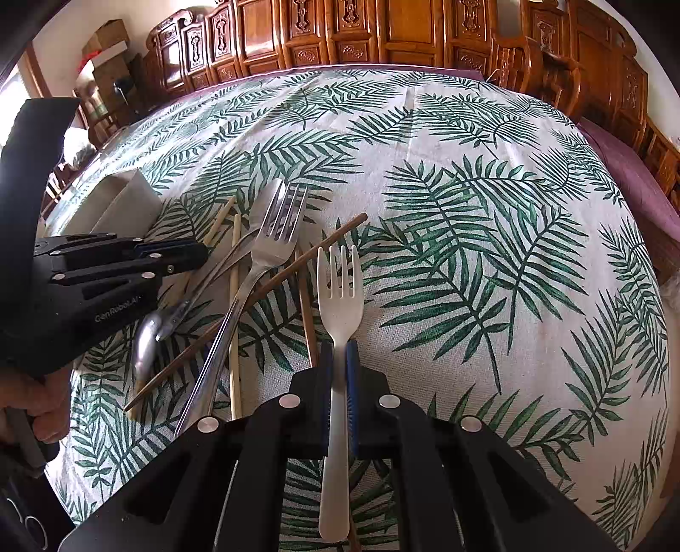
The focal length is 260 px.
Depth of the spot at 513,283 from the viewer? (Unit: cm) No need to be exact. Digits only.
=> 14
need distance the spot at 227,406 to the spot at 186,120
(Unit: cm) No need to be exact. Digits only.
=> 54
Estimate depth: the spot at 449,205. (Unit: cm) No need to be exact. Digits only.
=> 17
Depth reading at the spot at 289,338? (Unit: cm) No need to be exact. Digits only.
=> 14
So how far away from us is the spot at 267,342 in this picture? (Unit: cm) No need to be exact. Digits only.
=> 14
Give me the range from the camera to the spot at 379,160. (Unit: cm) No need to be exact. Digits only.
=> 21
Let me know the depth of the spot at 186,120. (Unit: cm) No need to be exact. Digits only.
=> 38
